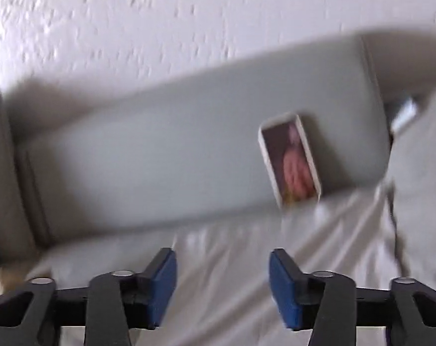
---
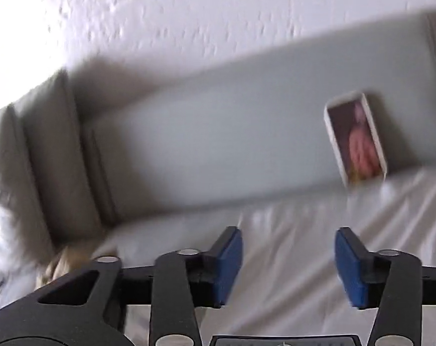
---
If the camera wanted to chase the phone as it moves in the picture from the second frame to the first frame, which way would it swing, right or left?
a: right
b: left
b
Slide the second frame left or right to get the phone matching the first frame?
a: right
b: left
b
